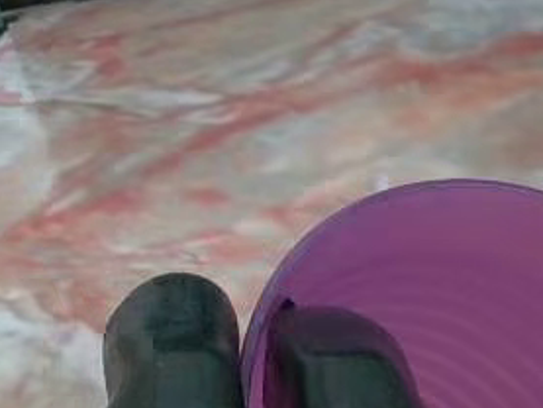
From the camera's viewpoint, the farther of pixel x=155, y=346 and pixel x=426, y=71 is pixel x=426, y=71.
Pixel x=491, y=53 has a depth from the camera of 0.548m.
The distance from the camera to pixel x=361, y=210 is 0.113m.
